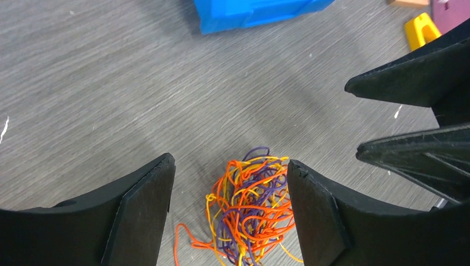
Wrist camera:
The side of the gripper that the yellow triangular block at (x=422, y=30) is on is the right.
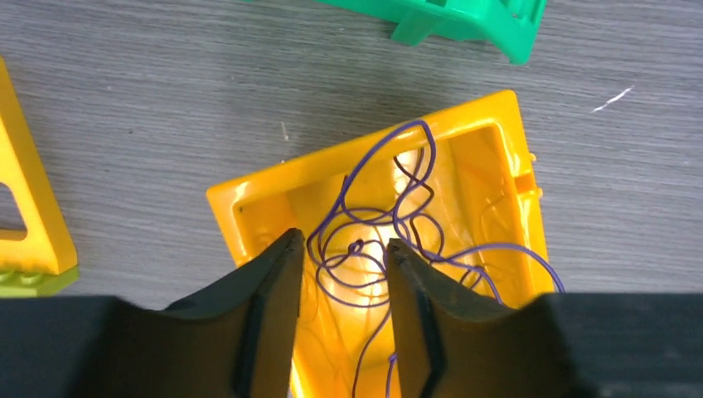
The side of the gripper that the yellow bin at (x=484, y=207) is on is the right.
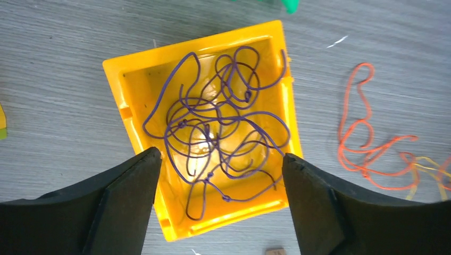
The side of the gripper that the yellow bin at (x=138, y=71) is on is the left.
